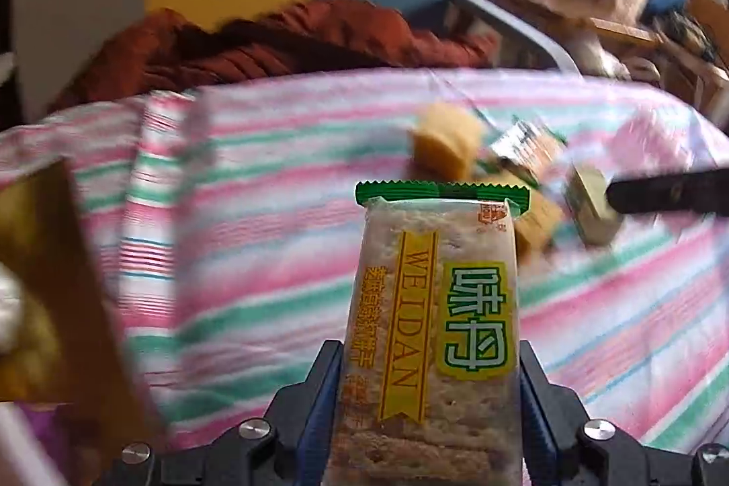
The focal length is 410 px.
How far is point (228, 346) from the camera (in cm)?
20.8
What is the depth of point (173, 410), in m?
0.177
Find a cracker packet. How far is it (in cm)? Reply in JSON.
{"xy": [424, 442], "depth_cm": 9.0}
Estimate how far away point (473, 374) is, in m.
0.099
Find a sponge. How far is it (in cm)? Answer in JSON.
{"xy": [447, 136], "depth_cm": 33.9}
